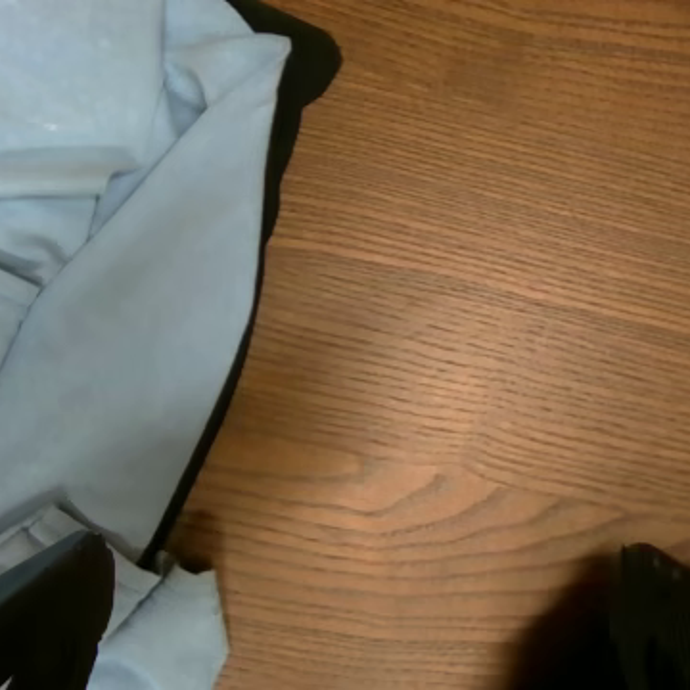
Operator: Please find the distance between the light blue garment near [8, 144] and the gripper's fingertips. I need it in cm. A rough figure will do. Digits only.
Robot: 24
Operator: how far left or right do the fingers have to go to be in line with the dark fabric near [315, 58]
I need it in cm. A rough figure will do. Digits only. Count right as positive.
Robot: -2
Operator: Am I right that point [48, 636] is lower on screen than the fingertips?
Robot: yes
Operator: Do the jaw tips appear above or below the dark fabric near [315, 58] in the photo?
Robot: below
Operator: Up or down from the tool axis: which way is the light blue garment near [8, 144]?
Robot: up
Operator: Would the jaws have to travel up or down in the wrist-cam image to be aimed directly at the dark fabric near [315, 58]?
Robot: up
